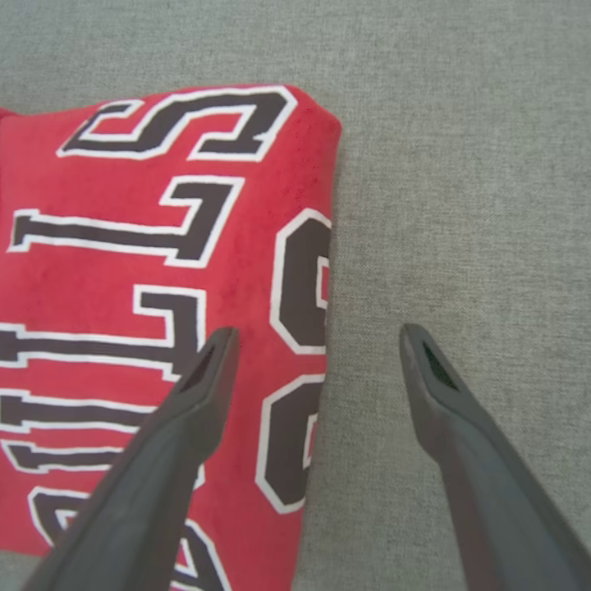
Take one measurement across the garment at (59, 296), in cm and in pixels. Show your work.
Physical size ≈ 14.9 cm
Edges: (40, 553), (73, 110)
Apparent size = √((73 - 40)² + (553 - 110)²) = 444 px
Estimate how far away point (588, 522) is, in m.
0.126
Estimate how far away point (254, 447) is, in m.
0.116
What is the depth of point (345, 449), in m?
0.138
